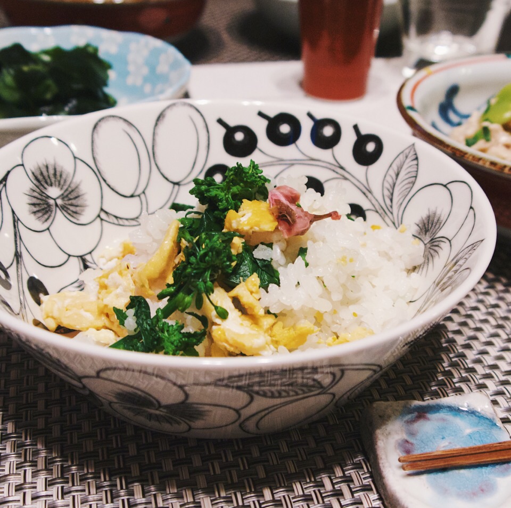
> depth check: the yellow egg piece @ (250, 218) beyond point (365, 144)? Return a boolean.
false
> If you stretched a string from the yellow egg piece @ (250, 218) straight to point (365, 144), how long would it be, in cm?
approximately 8.3cm
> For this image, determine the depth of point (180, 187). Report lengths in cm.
approximately 34.4cm
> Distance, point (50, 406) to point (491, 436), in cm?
approximately 15.3cm
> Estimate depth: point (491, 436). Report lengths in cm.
approximately 24.9cm
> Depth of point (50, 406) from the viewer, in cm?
approximately 26.8cm
